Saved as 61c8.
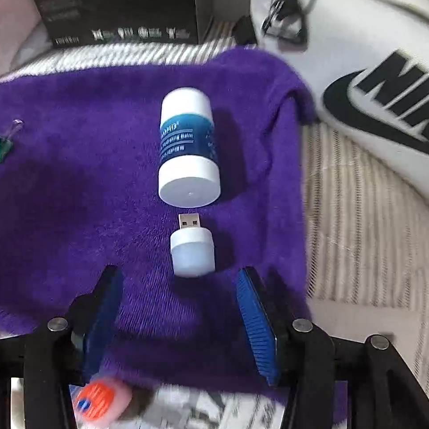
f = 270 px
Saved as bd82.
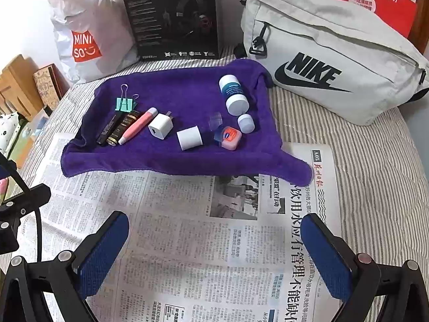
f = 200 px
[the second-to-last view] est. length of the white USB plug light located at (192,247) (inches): 1.4
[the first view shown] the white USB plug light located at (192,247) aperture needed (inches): 0.9
